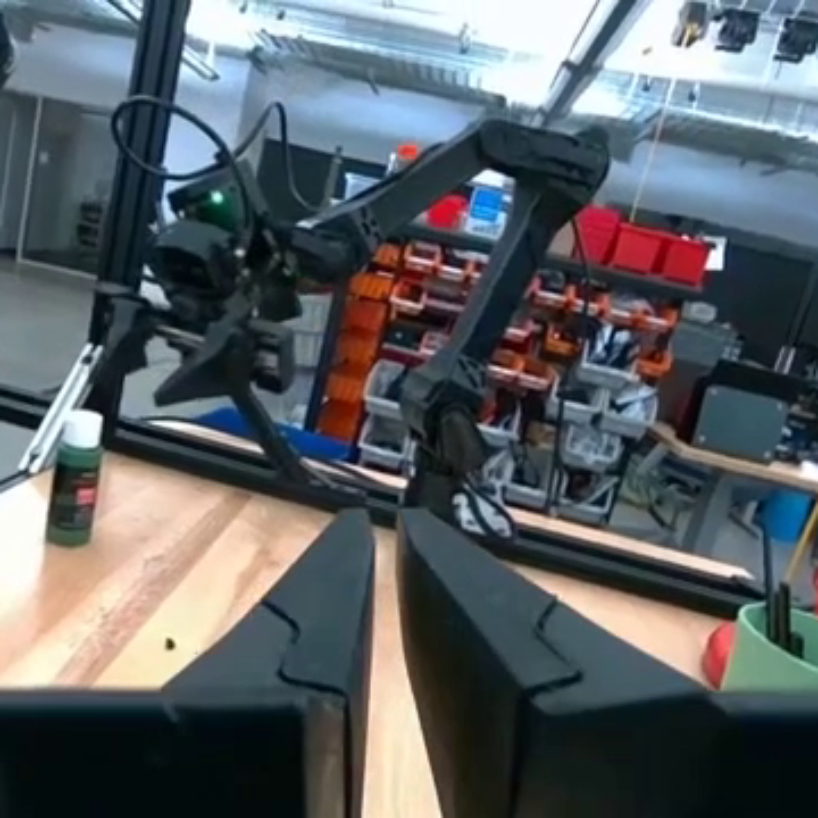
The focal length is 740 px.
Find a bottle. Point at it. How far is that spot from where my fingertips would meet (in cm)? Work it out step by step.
Where the fingertips would meet: at (381, 539), depth: about 10.9 cm
Bottle: at (73, 476), depth: about 53.9 cm
Forward = object depth - fingertip depth = 53.9 - 10.9 = 43.0 cm
Right of the fingertips: about -18.3 cm
Down from the fingertips: about 2.7 cm
Distance = sqrt(forward^2 + right^2 + down^2) = sqrt(43.0^2 + (-18.3)^2 + 2.7^2) = 46.8 cm
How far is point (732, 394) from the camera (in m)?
2.025
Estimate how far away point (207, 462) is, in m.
0.761
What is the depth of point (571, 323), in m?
2.133
